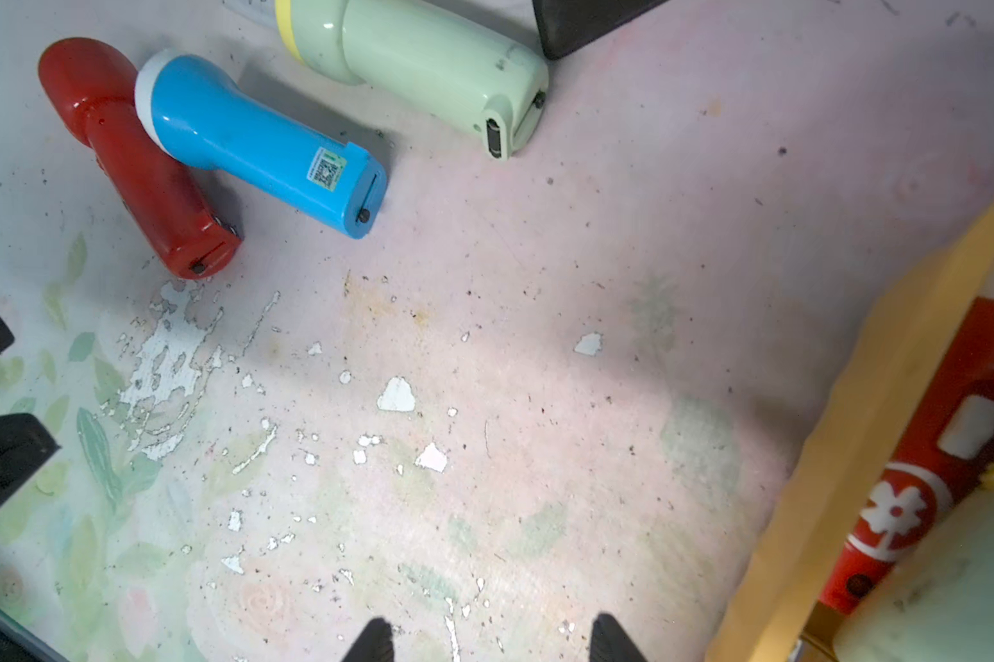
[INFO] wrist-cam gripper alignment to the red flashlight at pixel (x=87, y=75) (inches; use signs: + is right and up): (-8, 5)
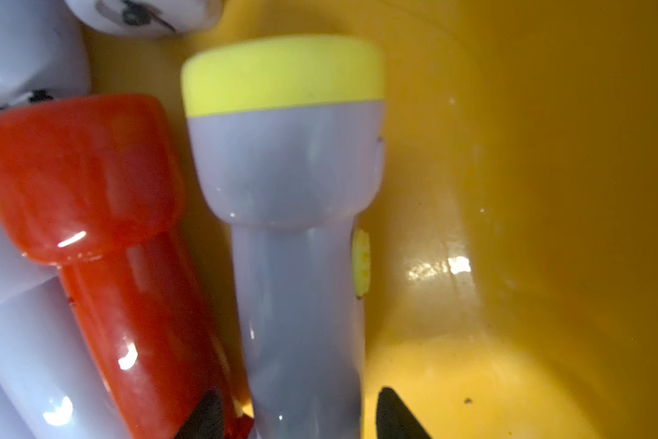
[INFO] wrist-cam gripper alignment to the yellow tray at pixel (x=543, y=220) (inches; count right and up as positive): (3, 2)
